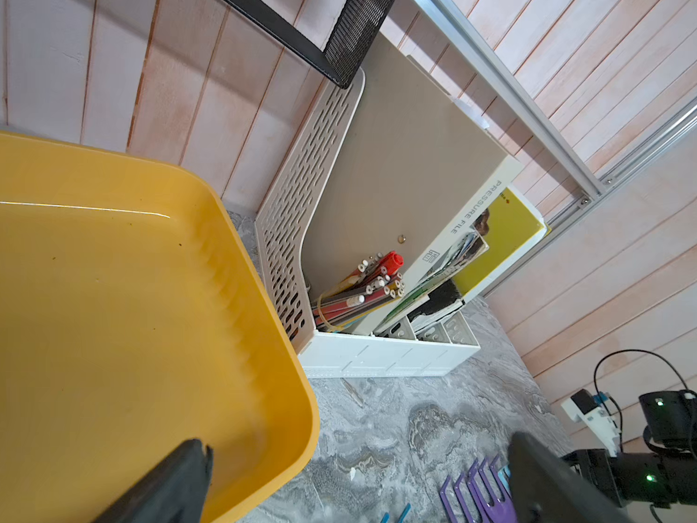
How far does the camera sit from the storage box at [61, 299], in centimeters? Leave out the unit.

28.7

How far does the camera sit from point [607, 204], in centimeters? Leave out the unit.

72.8

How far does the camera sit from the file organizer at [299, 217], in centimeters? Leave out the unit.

39.9

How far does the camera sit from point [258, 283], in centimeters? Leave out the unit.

33.7

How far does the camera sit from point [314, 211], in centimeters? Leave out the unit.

36.9

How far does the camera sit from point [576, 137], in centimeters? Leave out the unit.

64.9

